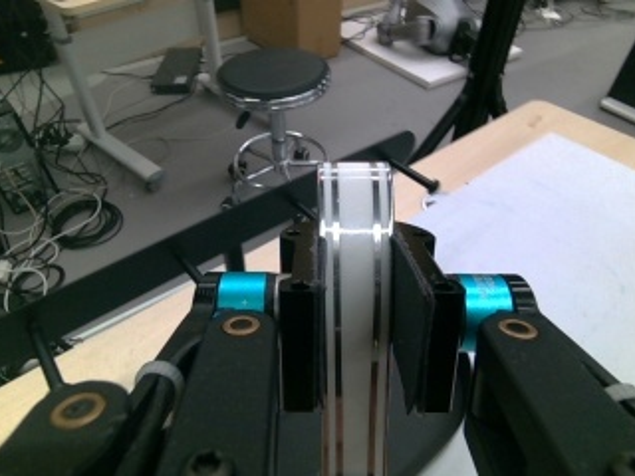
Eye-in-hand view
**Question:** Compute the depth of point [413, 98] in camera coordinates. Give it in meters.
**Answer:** ~2.02 meters.

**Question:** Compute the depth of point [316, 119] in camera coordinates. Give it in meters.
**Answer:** ~1.88 meters.

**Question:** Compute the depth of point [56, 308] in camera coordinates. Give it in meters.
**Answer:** ~0.18 meters.

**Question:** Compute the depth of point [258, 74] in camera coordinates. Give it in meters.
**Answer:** ~1.16 meters.

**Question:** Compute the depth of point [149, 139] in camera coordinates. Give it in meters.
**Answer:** ~1.76 meters.

